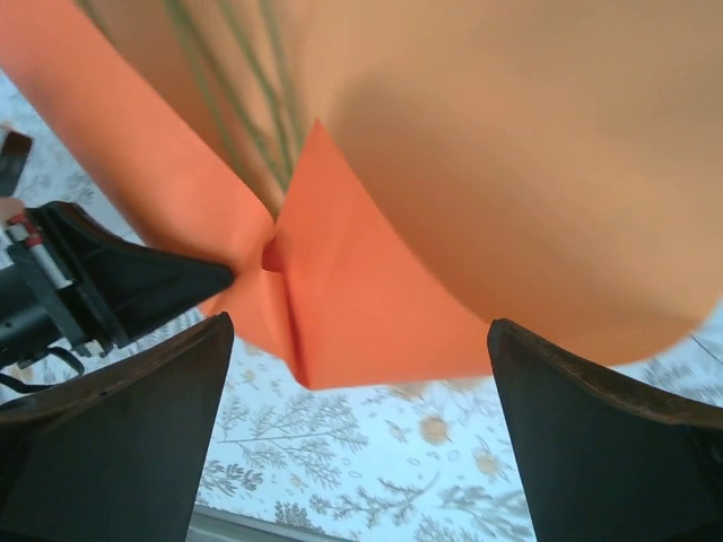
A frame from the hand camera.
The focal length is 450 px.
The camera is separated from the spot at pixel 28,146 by 290 millimetres.
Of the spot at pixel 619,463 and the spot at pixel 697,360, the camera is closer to the spot at pixel 619,463.
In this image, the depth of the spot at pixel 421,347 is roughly 263 millimetres.
